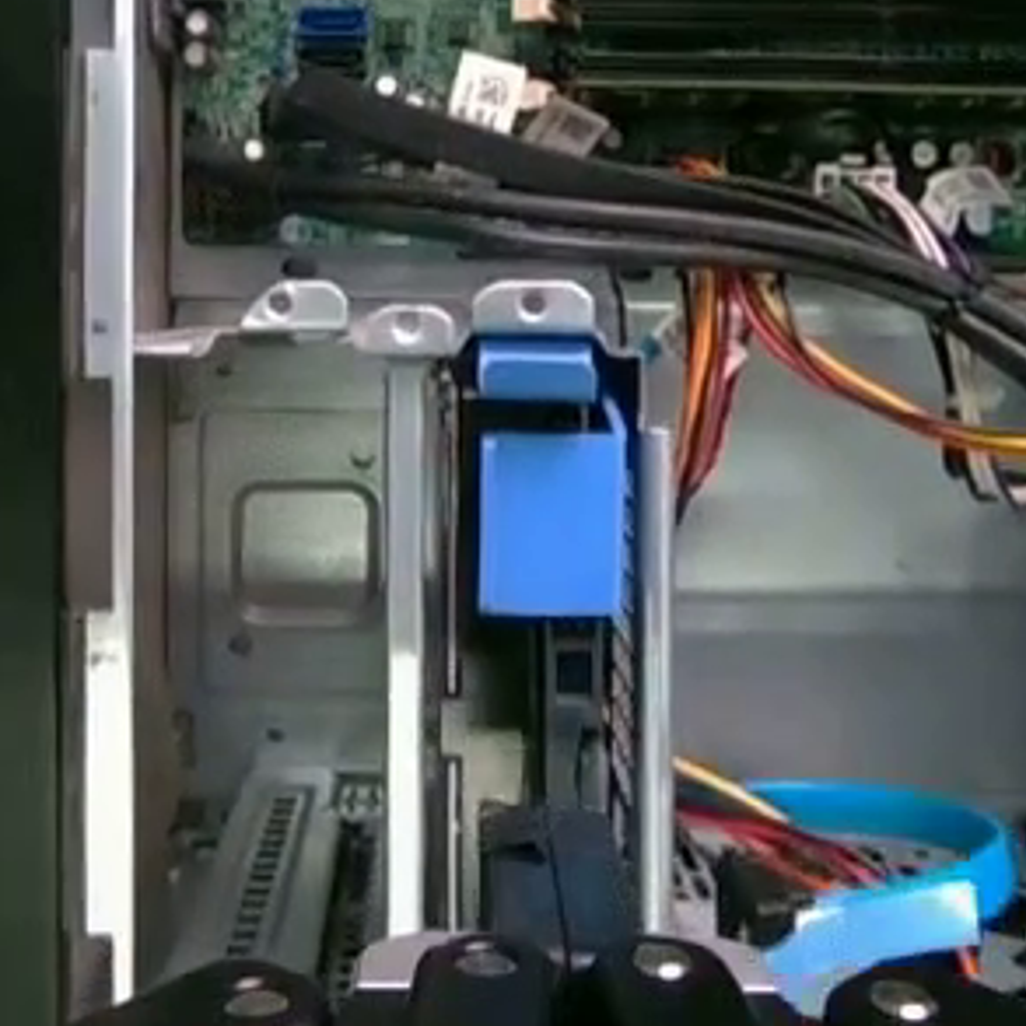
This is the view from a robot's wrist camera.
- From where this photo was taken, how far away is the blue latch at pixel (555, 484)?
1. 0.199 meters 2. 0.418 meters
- 1.
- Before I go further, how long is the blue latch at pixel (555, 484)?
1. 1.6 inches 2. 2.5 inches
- 1.
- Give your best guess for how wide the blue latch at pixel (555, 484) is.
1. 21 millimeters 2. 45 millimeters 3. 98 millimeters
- 1.
